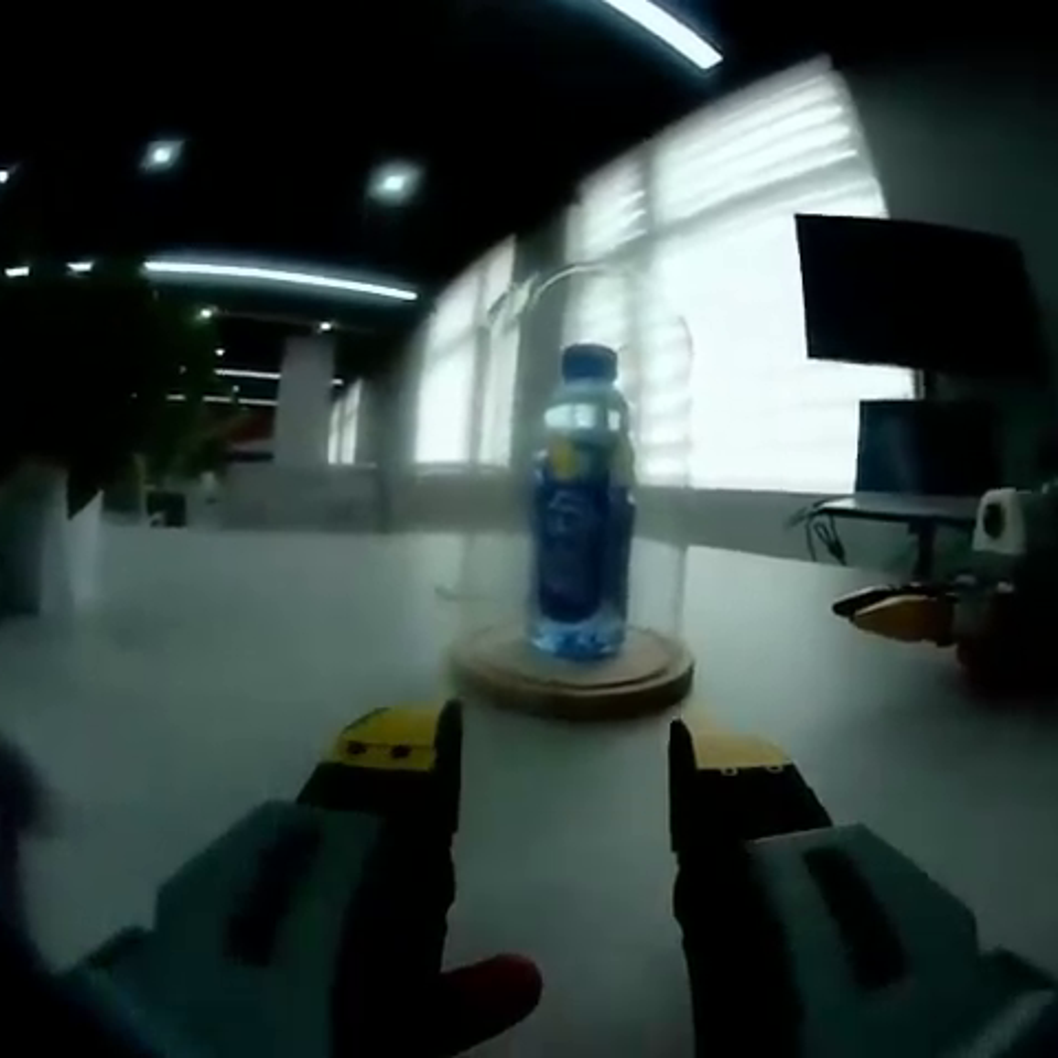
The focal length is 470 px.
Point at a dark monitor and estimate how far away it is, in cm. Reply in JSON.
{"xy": [900, 292], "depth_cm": 76.7}
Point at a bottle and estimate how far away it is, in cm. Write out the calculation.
Location: (583, 490)
Edge pixels: (532, 501), (633, 503)
Apparent size = √((633 − 532)² + (503 − 501)²) = 101 px
Actual size ≈ 6.6 cm
Distance = focal length × actual size / apparent size = 470 × 6.6 / 101 = 30.7 cm
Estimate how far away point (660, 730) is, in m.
0.237
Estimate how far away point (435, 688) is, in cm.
27.2
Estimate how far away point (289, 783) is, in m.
0.145
